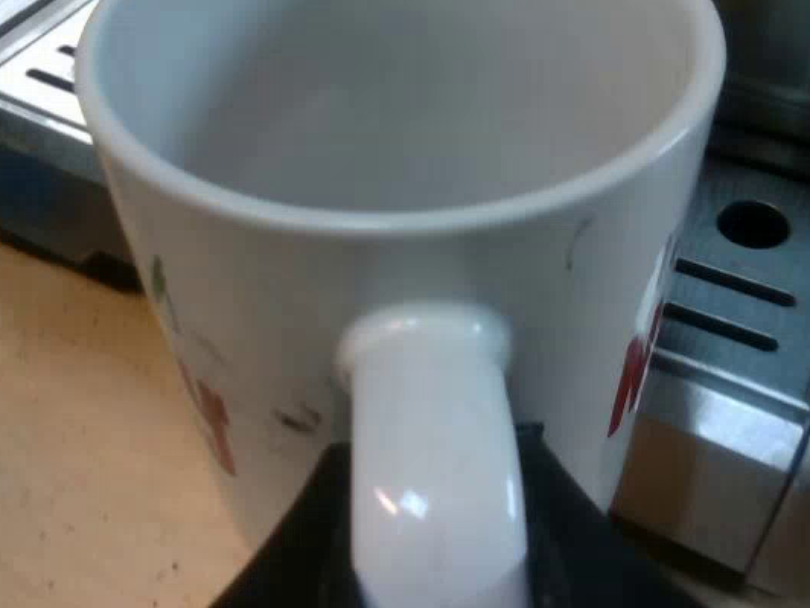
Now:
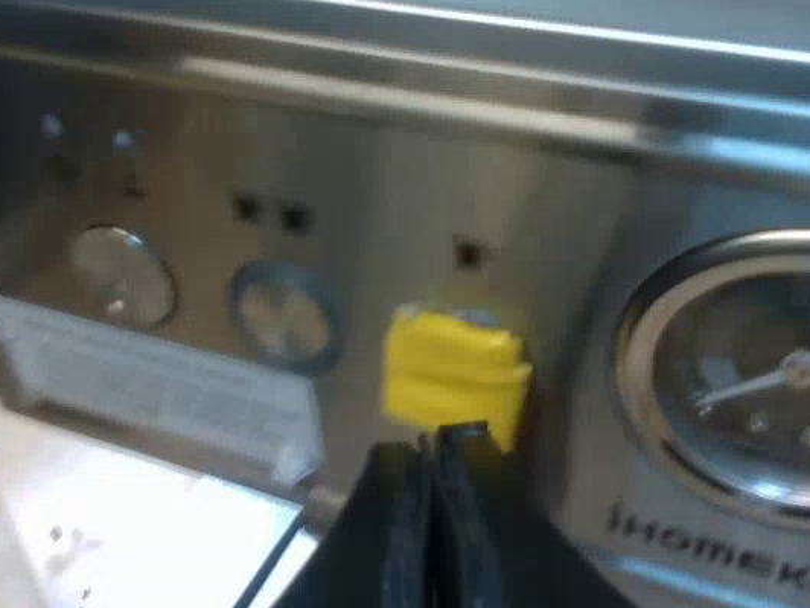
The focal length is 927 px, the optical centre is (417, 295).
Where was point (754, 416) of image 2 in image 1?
out of view
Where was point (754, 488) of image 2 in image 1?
out of view
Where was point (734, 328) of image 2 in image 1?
out of view
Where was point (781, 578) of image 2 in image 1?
out of view
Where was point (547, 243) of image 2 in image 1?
out of view
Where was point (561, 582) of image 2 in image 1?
on the gripper
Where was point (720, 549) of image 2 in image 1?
out of view
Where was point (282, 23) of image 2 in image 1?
out of view
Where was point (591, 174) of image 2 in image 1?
out of view
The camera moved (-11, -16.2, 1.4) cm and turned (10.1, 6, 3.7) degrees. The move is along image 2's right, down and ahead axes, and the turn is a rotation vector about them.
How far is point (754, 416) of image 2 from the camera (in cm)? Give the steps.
Same point in image 1: out of view, so can't triangulate
Depth ≈ 12.7 cm
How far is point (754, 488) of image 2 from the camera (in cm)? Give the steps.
Same point in image 1: out of view, so can't triangulate
Depth ≈ 13.2 cm
